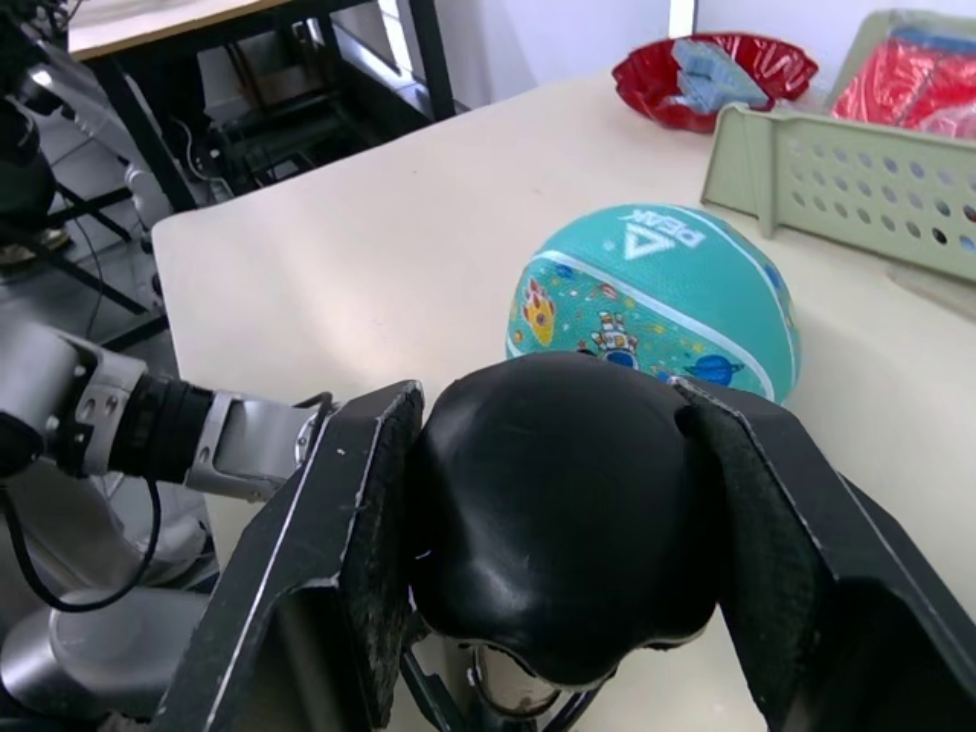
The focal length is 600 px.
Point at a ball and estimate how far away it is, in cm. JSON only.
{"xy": [656, 288], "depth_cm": 29.7}
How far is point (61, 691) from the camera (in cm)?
40.7
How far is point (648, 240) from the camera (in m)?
0.315
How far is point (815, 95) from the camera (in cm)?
69.3
